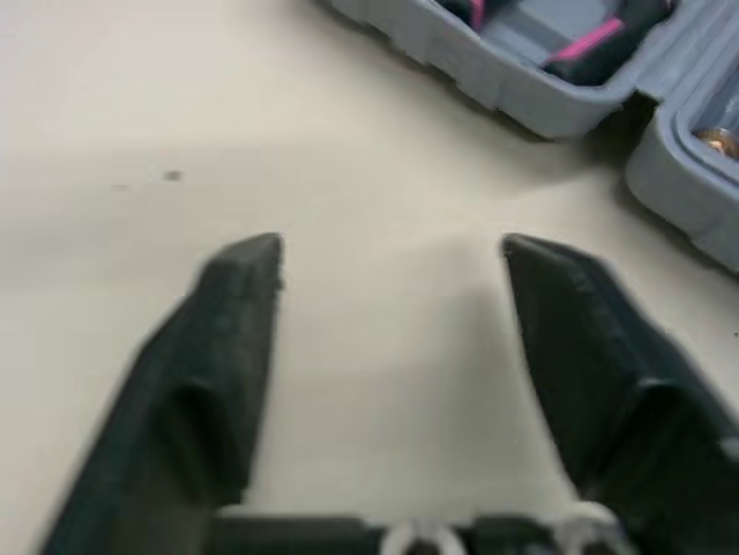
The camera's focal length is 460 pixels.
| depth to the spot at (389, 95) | 13.4 centimeters |
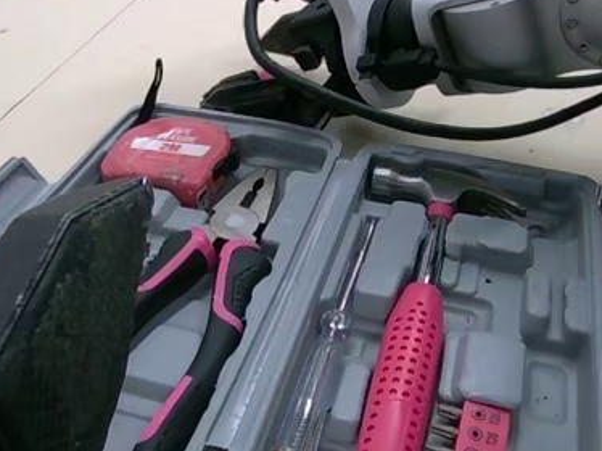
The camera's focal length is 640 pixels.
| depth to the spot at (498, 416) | 20.0 centimeters |
